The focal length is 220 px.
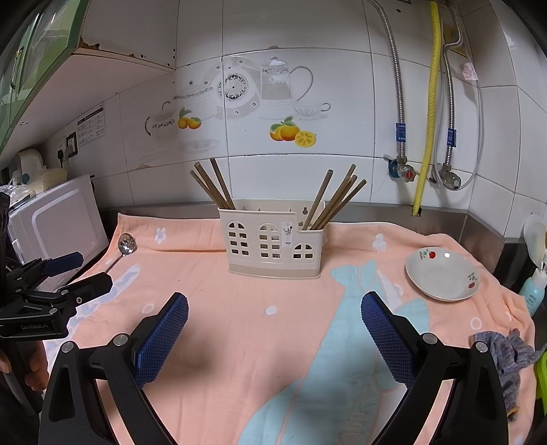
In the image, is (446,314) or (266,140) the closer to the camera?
(446,314)

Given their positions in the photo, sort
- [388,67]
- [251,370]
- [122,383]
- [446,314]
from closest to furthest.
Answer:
1. [122,383]
2. [251,370]
3. [446,314]
4. [388,67]

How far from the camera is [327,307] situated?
343mm

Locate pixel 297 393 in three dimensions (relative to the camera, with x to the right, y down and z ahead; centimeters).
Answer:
(3.0, 20.9, 20.4)

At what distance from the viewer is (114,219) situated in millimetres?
560

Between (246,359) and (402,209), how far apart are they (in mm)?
448

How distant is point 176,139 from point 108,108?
0.291 meters

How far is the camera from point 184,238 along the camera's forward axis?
0.520 metres

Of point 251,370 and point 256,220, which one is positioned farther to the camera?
point 256,220

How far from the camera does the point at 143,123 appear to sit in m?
0.459

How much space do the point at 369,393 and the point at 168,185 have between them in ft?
2.004

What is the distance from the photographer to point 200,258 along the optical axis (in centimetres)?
49.5

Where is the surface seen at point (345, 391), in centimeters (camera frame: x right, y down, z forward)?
(9.0, 20.7, 19.8)

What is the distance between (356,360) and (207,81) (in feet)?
1.972

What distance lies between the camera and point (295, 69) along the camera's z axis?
0.377 meters

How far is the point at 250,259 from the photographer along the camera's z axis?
0.420m

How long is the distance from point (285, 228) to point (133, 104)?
528mm

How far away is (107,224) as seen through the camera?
1.857ft

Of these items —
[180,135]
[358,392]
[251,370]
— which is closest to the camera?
[358,392]

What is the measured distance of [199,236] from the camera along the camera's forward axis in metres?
0.511

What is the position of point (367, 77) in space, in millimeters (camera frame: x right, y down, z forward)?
(201, -315, 359)

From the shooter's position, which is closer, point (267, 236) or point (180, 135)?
point (267, 236)

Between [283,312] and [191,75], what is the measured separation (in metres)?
0.544
